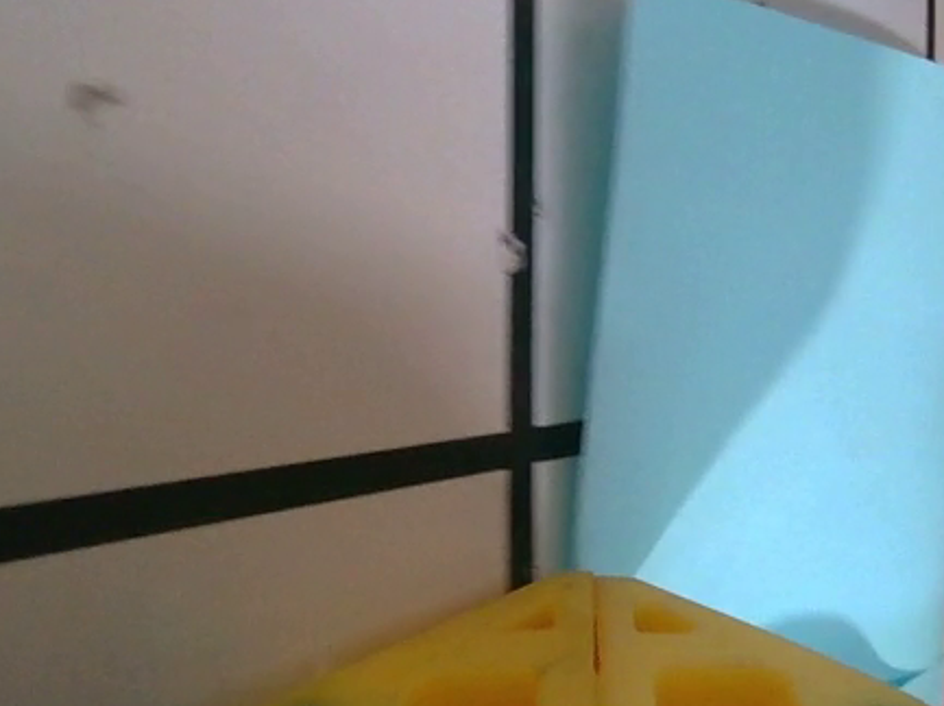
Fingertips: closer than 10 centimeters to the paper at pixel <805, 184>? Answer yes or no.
yes

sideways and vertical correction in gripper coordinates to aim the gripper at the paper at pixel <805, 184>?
right: 3.0 centimeters / up: 3.5 centimeters

